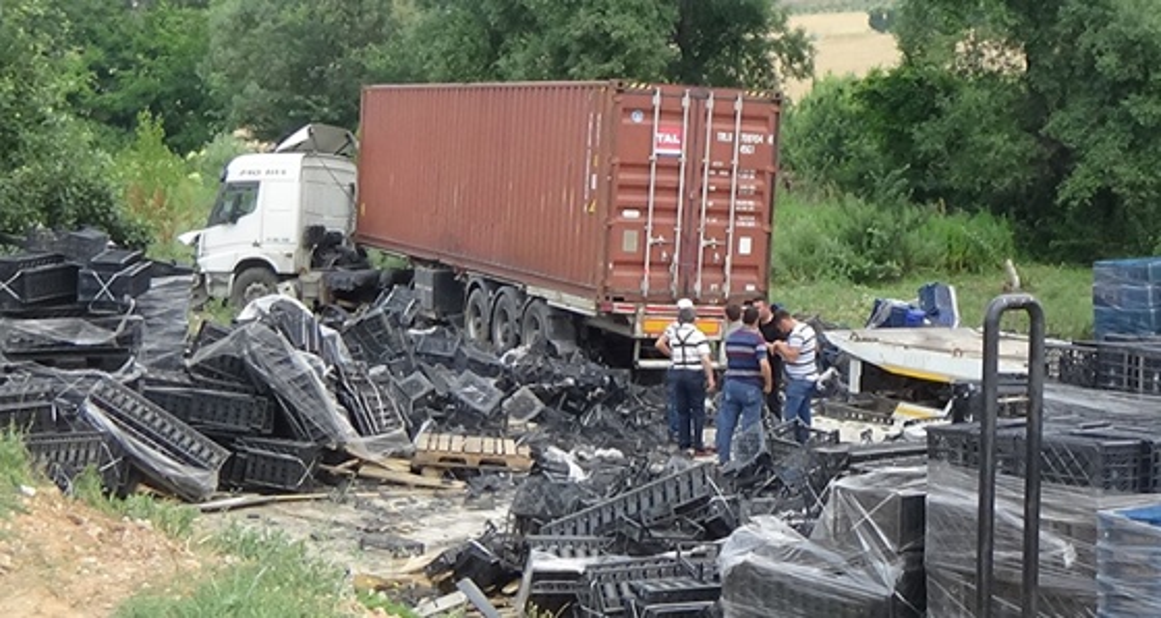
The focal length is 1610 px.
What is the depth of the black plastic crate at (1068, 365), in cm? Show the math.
Edges: (1046, 366), (1097, 366)
Physical size ≈ 29.5 cm
Size in the image = 1097 - 1046 = 51 px
Distance = focal length * physical size / size in the image = 1610 * 29.5 / 51 = 931.3 cm
